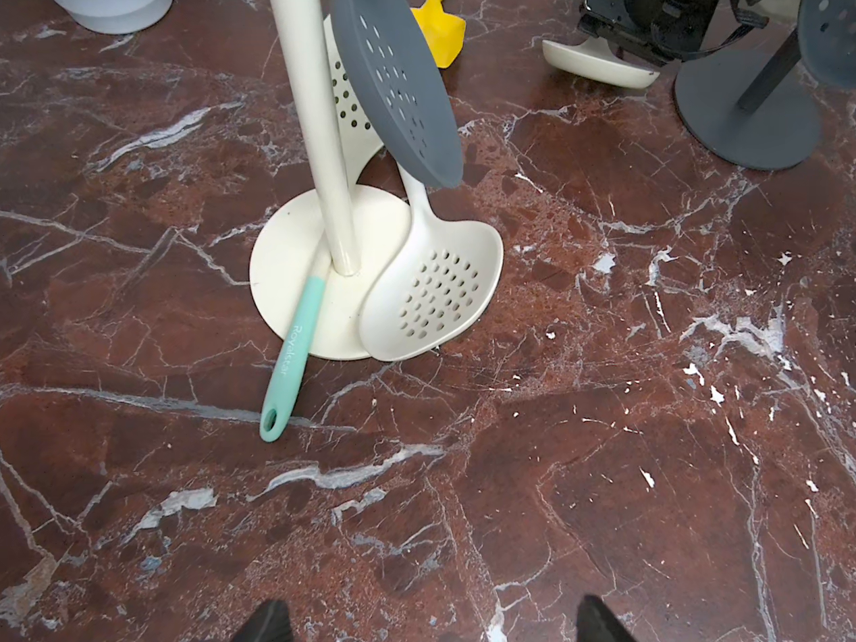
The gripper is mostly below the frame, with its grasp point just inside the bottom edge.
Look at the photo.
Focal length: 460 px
The teal handle lies to the gripper's left.
Only counting the approach direction, the teal handle is forward of the fingertip plane by 200 millimetres.
